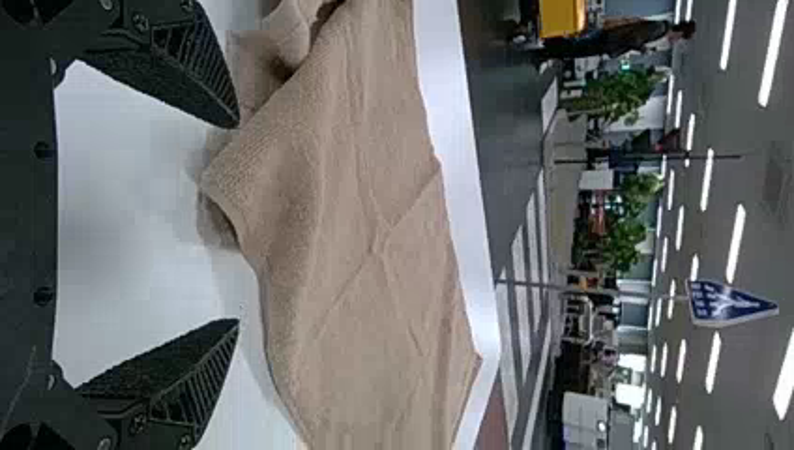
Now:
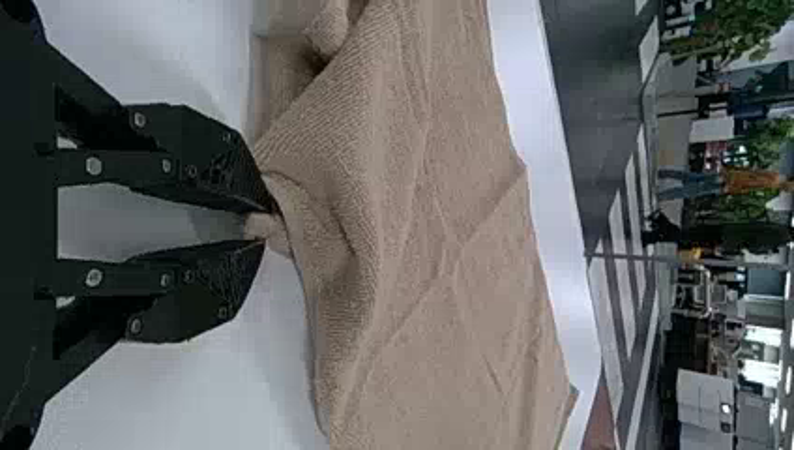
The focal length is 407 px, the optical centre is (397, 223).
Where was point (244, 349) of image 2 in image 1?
[237, 262]
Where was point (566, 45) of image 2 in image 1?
[482, 91]
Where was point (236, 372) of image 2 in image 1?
[230, 278]
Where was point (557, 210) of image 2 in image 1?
[468, 213]
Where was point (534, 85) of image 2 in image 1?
[455, 108]
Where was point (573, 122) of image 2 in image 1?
[485, 160]
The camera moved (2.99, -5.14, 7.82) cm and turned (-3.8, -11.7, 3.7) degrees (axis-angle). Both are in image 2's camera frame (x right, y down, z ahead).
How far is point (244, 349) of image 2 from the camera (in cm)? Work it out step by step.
Match in image 1: (237, 262)
Lens distortion: small
Corrected for the turn = (237, 262) rotated by (3.8, 11.7, -3.7) degrees = (329, 240)
Parallax in y = 240 − 349 = -109 px
Pixels from centre = 240 − 223 = 17 px
Depth = (focal length × move down − pixels from centre × move ahead) ÷ parallax = (407 × (-5.14) − 17 × 7.82) ÷ (-109) = (-2091.98 − 132.94) ÷ (-109) = -2224.92 ÷ (-109) = 20.4 cm
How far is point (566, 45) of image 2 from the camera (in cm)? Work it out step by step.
Match in image 1: (482, 91)
Lens distortion: small
Corrected for the turn = (482, 91) rotated by (3.8, 11.7, -3.7) degrees = (567, 42)
Parallax in y = 42 − 45 = -3 px, too small to triangulate
Estimated depth ≈ 293.3 cm
